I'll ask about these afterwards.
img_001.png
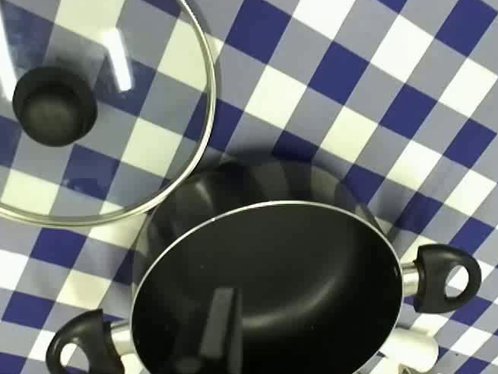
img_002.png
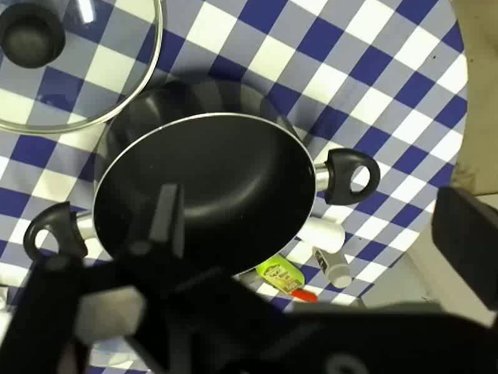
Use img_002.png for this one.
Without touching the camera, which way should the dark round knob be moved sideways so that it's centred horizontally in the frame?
right
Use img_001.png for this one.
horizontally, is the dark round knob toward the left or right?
left
